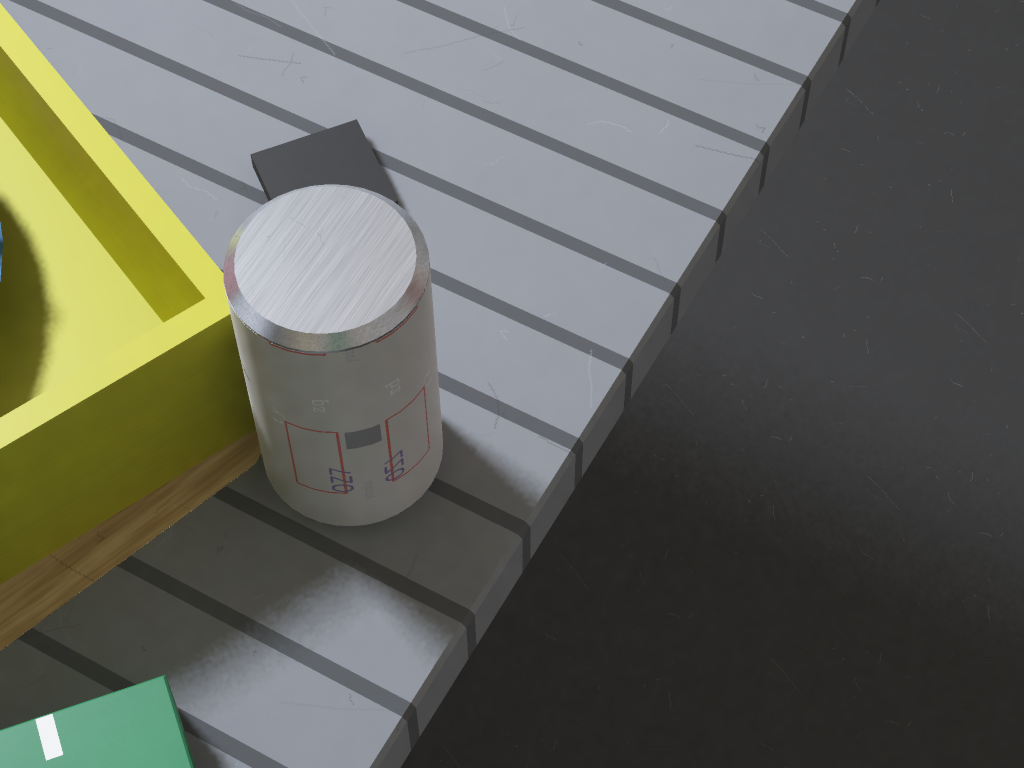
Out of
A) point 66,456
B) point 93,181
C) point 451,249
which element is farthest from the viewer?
point 451,249

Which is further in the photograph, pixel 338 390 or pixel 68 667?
pixel 68 667

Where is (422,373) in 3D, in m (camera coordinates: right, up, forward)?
(-0.030, 0.003, 0.666)

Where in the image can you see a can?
(338, 351)

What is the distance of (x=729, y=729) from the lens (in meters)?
1.617

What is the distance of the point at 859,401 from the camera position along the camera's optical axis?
5.853ft

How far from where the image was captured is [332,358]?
62.6 cm

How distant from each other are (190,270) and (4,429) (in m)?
0.085

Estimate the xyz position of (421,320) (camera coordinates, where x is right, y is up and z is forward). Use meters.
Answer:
(-0.029, 0.020, 0.643)

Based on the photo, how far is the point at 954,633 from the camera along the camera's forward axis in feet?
5.449

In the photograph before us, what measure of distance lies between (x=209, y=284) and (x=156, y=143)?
0.152 m

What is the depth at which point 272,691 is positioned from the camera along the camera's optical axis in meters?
0.689

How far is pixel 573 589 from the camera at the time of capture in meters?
1.686

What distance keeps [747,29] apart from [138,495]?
0.328 m

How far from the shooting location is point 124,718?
655mm

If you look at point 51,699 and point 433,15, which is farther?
point 433,15

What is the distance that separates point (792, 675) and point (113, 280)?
98.5cm

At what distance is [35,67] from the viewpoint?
74.4 centimetres
